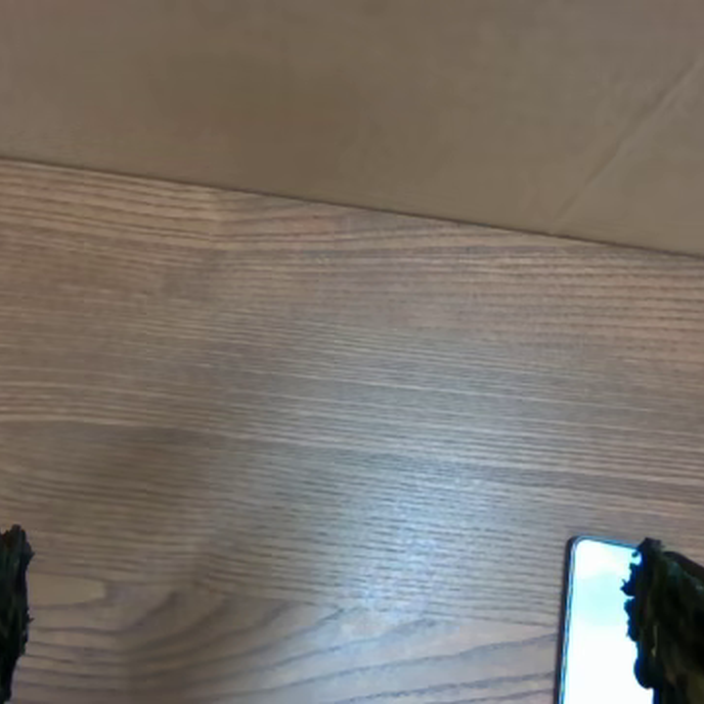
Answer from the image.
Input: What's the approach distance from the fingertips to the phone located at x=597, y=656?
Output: 17.7cm
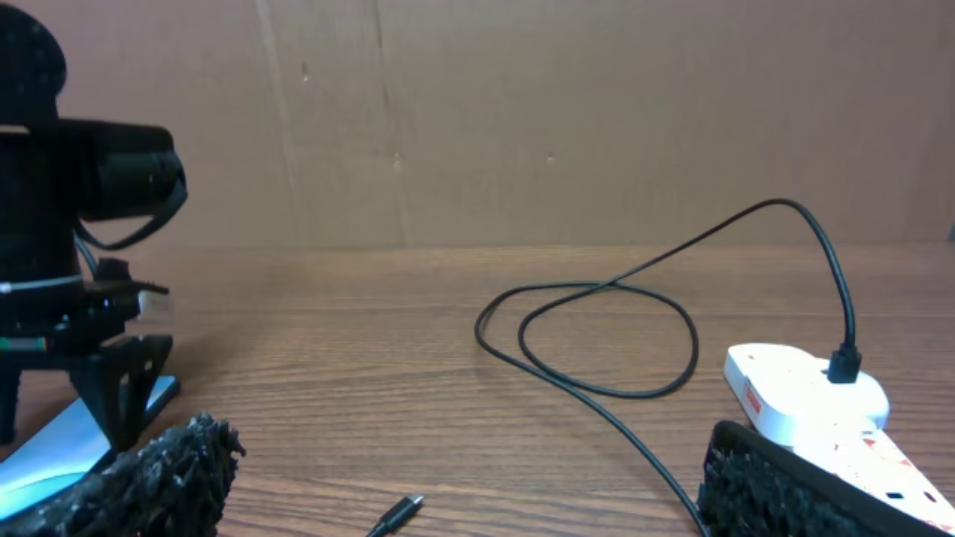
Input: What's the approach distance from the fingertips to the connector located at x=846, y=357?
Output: 16.0cm
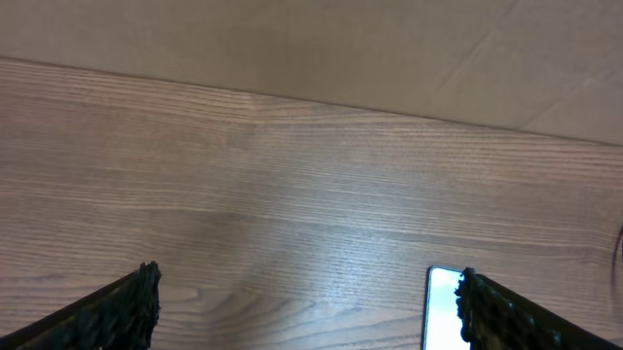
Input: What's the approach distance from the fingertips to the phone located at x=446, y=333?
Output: 17.2cm
